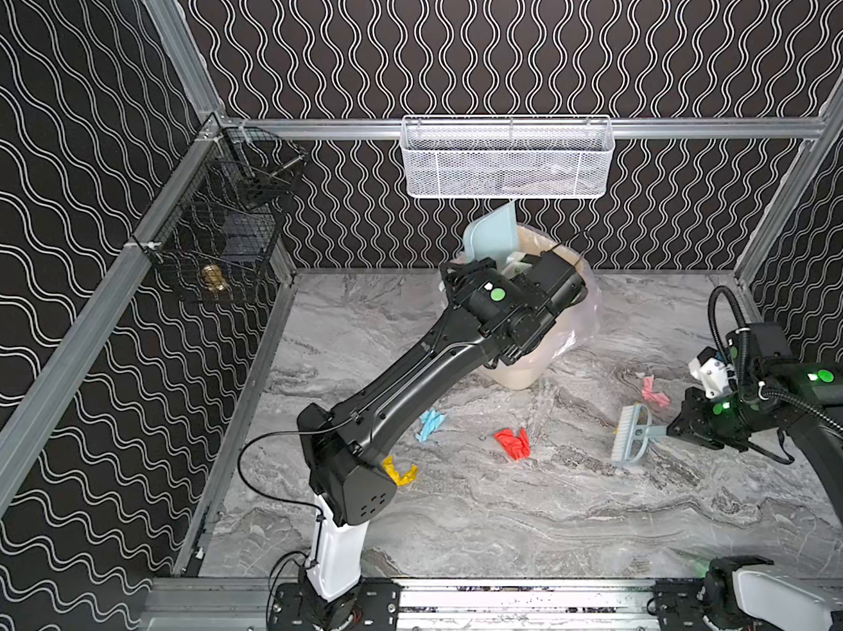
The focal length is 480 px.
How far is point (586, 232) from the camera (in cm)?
118.1
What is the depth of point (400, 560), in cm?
80.8
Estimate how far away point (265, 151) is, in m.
1.009
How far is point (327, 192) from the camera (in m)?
1.090
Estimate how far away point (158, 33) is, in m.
0.798
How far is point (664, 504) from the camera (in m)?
0.869
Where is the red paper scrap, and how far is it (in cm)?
(517, 445), 91.1 cm
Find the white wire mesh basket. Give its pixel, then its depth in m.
(530, 157), 1.039 m
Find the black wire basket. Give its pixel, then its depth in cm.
(217, 231), 94.1 cm
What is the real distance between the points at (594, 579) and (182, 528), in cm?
74.2
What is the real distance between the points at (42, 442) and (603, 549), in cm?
79.5
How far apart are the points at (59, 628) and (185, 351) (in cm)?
41.9
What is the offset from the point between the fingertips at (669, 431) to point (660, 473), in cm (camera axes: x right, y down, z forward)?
3.9, 11.3, 14.8
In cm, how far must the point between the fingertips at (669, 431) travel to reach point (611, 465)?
19.4
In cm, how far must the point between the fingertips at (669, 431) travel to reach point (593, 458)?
20.8
